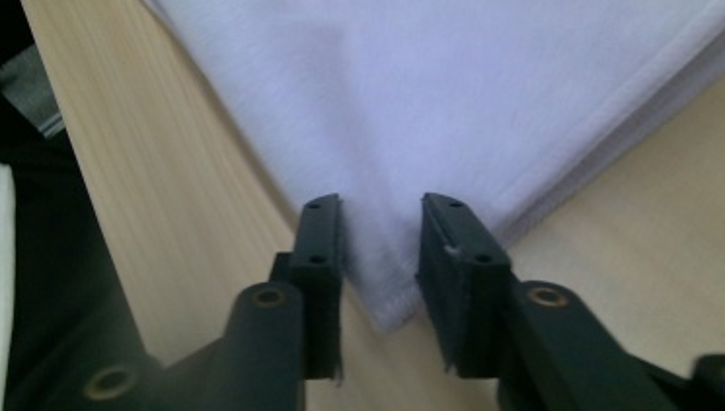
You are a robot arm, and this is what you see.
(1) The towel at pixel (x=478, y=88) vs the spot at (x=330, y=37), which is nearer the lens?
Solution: The towel at pixel (x=478, y=88)
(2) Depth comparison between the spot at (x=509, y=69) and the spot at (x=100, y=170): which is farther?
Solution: The spot at (x=100, y=170)
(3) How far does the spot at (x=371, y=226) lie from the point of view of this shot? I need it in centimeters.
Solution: 11.5 centimeters
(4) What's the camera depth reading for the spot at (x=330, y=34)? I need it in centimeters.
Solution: 16.8 centimeters
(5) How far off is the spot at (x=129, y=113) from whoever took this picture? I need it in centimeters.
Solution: 18.8 centimeters
